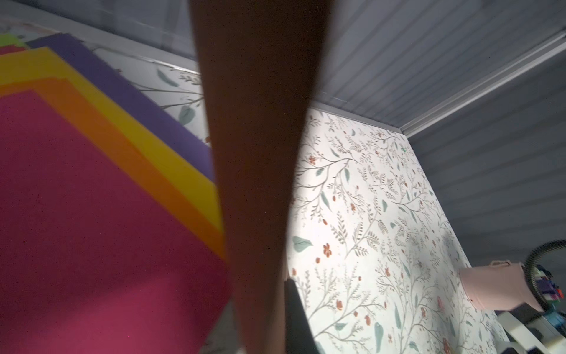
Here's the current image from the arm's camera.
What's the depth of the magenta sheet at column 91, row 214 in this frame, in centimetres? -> 14.1 cm
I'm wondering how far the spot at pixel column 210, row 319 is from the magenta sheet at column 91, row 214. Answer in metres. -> 0.115 m
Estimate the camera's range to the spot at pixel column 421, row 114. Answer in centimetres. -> 72.4 cm
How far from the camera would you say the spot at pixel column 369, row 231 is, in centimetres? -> 34.7 cm
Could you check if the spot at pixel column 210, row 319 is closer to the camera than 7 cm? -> no
